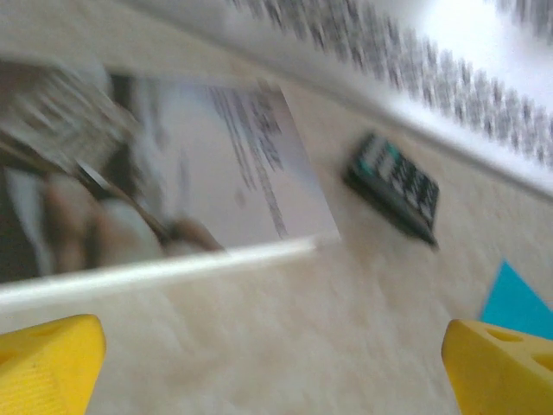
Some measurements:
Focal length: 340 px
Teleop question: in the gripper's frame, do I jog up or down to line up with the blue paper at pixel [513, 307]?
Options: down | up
down
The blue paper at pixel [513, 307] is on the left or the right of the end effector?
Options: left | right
right
